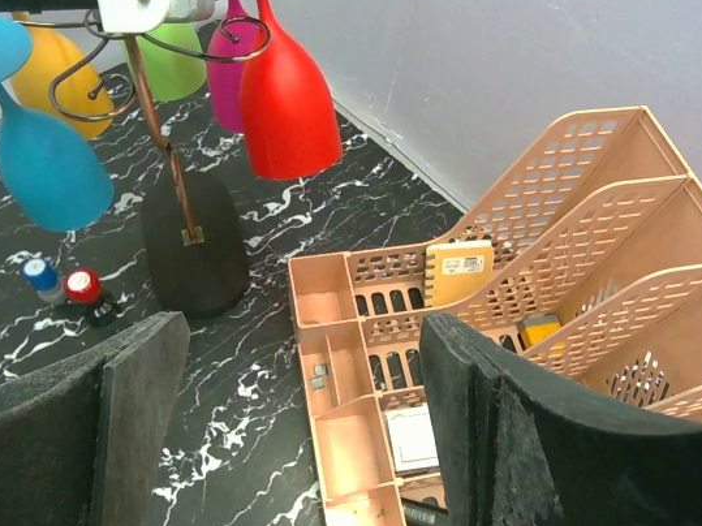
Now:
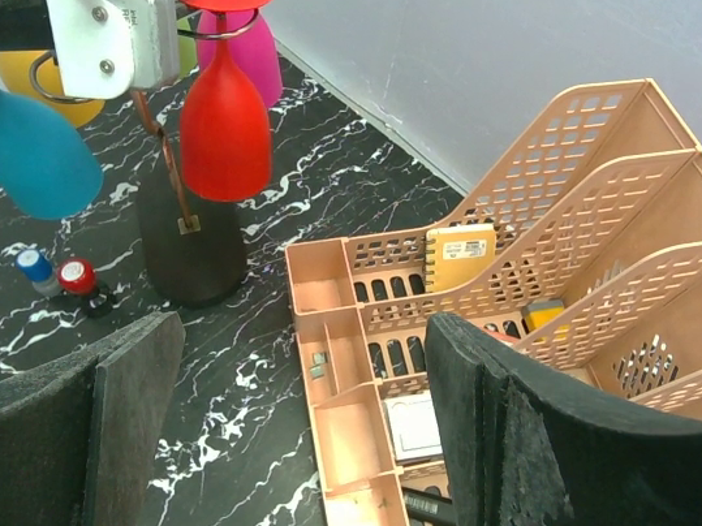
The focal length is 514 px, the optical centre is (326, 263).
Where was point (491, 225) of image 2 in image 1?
[489, 242]
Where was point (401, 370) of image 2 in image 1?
[400, 382]
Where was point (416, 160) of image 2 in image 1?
[415, 175]
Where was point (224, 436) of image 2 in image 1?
[226, 446]
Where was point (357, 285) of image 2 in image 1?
[358, 298]
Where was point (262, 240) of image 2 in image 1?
[264, 252]
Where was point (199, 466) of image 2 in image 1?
[201, 475]
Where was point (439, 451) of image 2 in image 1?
[436, 460]
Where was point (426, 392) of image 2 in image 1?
[424, 404]
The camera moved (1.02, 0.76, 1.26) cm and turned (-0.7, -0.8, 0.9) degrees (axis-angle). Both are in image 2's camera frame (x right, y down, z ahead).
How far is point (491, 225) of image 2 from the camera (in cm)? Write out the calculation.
In image 1: (489, 242)
Lens distortion: small
With the camera's turn undone = (489, 242) rotated by (0.7, 0.8, -0.9) degrees = (497, 233)
Disparity in y = 233 - 225 = 8 px, too small to triangulate
Depth by eye: about 57.3 cm
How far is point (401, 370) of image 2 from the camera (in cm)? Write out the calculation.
In image 1: (400, 382)
Lens distortion: small
With the camera's turn undone = (400, 382) rotated by (0.7, 0.8, -0.9) degrees = (409, 374)
Disparity in x = 409 - 401 = 8 px, too small to triangulate
Depth by eye: about 57.3 cm
